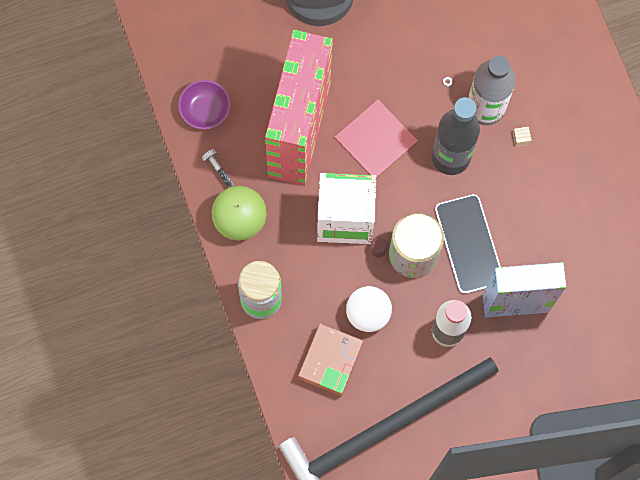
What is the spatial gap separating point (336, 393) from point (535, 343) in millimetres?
305

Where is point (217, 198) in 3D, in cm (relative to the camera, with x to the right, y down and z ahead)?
(-15.1, -6.1, 251.5)

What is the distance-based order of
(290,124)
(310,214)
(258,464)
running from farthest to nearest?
(258,464) → (310,214) → (290,124)

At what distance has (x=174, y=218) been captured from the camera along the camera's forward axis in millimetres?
3190

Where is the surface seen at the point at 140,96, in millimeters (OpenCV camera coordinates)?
(-342, -273, 3248)

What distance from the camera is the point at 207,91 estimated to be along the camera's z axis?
260.6 cm

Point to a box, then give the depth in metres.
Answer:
(298, 107), 2.396 metres

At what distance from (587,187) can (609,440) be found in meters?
0.565

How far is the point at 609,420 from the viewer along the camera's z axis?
2486 mm

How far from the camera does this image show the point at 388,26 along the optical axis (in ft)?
8.671

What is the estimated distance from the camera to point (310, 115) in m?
2.393

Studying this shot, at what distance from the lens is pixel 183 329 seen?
123.56 inches

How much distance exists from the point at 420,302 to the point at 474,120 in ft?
0.960

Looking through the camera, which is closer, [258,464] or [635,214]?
[635,214]

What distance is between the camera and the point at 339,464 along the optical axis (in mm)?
2461

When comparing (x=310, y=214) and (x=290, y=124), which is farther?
(x=310, y=214)

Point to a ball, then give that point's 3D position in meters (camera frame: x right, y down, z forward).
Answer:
[368, 309], at (0.070, 0.100, 2.466)

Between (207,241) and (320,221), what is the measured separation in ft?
0.678

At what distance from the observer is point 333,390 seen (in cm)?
247.9
